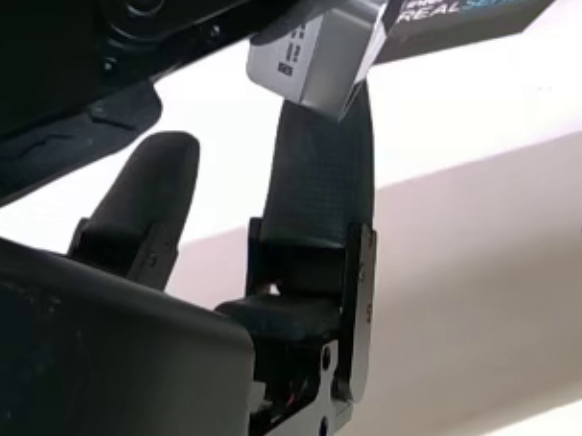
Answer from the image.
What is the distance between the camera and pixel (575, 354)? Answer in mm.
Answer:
879mm.
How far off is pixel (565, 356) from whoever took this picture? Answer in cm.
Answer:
87.6cm.
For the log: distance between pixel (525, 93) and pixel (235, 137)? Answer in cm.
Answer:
25.7cm.
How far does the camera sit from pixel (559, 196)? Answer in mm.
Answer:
876mm.
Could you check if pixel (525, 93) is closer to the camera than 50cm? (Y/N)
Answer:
N.
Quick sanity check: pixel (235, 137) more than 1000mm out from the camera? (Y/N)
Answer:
N.
